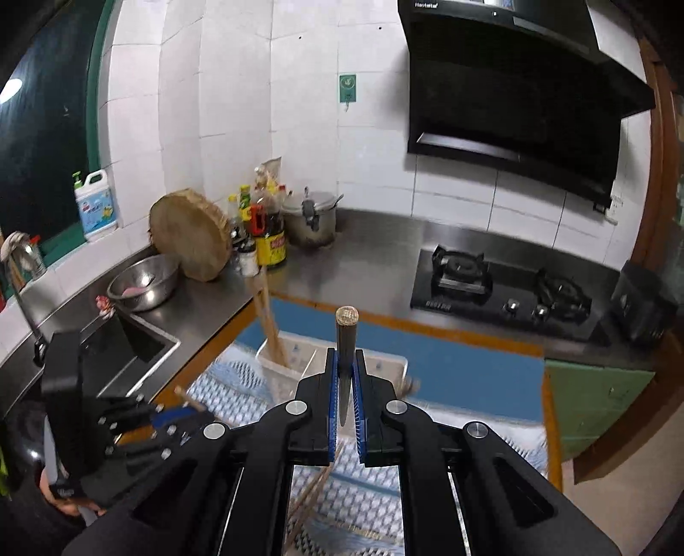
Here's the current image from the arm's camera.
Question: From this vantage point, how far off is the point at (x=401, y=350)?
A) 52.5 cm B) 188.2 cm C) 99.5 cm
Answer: A)

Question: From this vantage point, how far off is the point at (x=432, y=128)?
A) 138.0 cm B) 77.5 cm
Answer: B)

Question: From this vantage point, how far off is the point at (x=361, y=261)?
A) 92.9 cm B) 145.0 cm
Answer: A)

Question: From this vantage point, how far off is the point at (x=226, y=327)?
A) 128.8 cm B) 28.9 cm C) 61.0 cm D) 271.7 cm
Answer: C)

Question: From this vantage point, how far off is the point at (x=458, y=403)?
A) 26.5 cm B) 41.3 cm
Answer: B)

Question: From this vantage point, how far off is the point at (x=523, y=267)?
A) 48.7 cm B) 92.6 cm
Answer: B)

